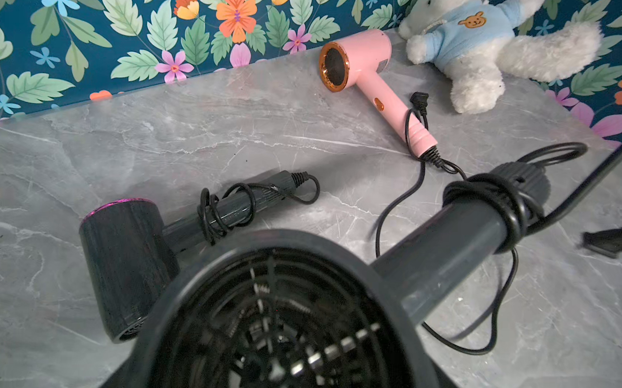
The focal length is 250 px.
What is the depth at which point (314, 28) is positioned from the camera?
1.591 feet

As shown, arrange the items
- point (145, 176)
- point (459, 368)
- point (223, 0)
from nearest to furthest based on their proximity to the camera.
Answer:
point (459, 368)
point (145, 176)
point (223, 0)

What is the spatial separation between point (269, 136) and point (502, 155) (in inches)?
15.49

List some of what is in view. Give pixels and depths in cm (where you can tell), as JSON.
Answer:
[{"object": "table", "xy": [210, 124], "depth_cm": 37.4}, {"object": "dark grey hair dryer", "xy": [451, 239]}, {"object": "pink dryer", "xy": [368, 64], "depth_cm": 41.9}]

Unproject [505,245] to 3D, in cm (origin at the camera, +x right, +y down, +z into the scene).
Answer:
(12.1, 3.0, 17.1)

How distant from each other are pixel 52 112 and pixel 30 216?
0.164 m

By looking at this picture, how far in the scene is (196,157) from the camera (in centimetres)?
34.3

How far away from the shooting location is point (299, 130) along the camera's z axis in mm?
401

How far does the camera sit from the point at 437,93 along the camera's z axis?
50.3 cm

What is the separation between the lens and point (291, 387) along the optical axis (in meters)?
0.062

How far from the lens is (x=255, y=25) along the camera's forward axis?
420 mm

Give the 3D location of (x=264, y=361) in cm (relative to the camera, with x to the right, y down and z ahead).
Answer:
(-1.3, 4.4, 6.9)

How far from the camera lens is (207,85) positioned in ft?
1.329

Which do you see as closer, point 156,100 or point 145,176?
point 145,176

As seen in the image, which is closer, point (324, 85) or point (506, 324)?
point (506, 324)

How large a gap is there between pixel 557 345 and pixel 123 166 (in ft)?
1.898

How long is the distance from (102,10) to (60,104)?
16.2 centimetres

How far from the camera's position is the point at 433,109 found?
1.575 feet
